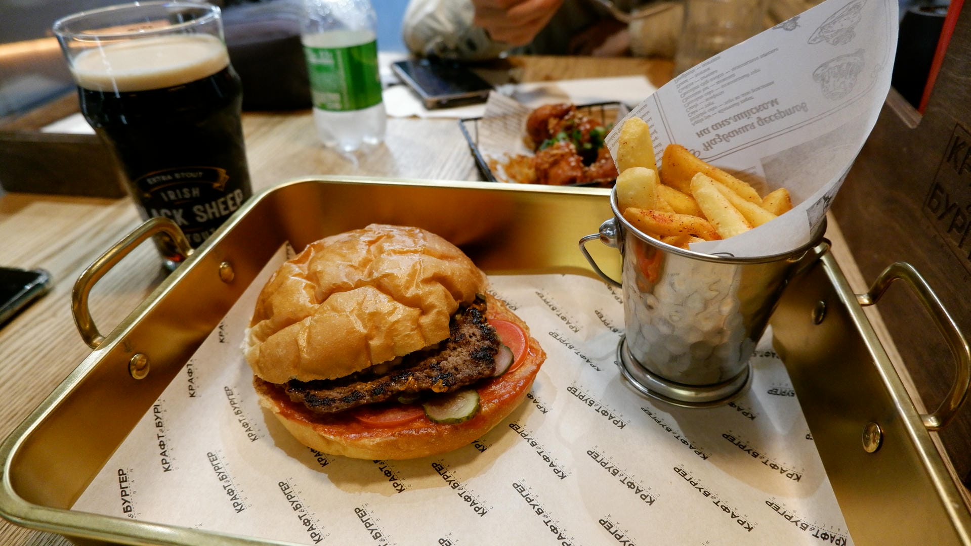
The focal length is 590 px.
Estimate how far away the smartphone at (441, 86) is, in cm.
68.6
